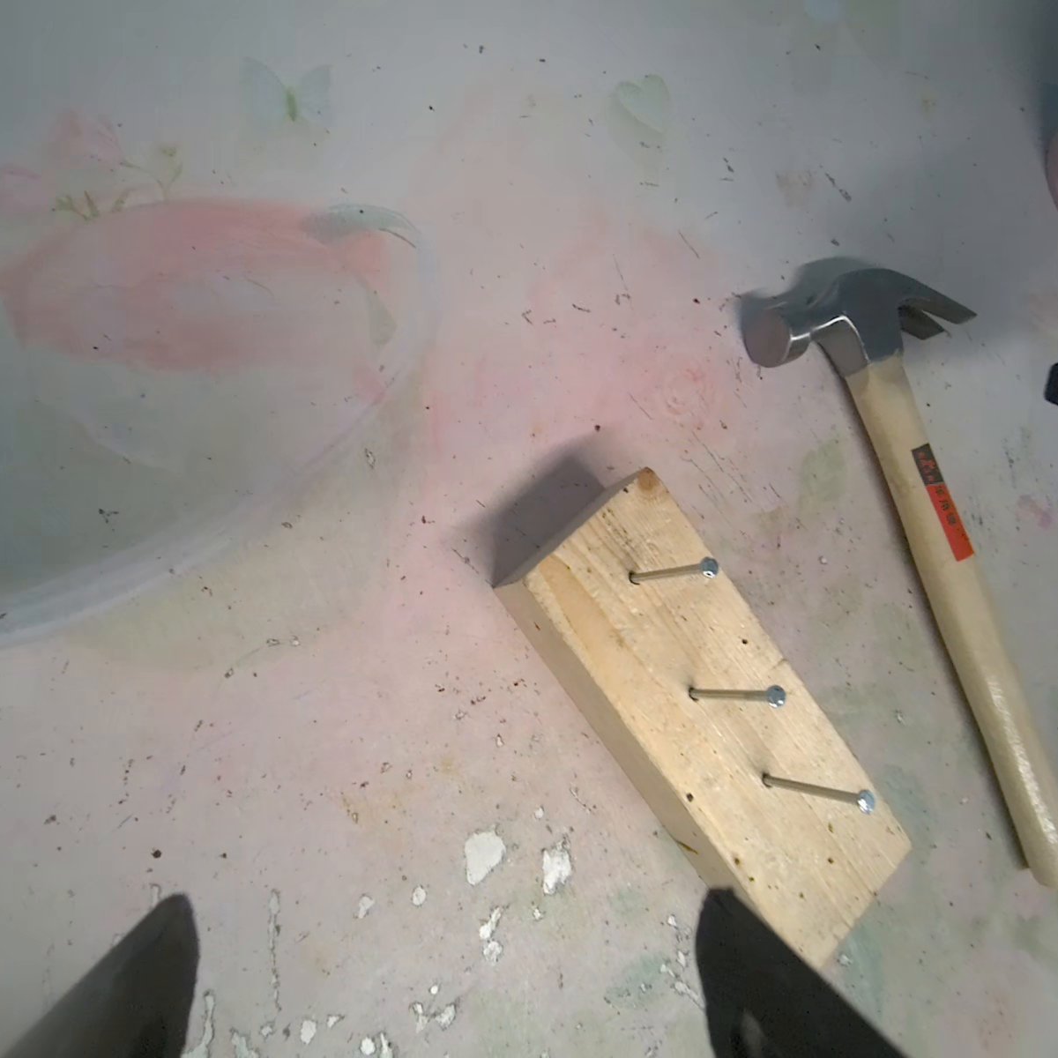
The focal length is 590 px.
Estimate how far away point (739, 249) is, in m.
0.34
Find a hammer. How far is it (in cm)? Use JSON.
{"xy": [873, 302], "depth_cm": 32.6}
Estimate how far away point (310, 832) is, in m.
0.25
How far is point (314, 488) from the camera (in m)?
0.26
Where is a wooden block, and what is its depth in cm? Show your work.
Position in the image: (626, 641)
Opposite edges: (571, 527), (855, 920)
Size in the image = sqrt((855 - 571)^2 + (920 - 527)^2) = 485 px
Physical size: about 20.1 cm
Depth = focal length * physical size / size in the image = 590 * 20.1 / 485 = 24.5 cm
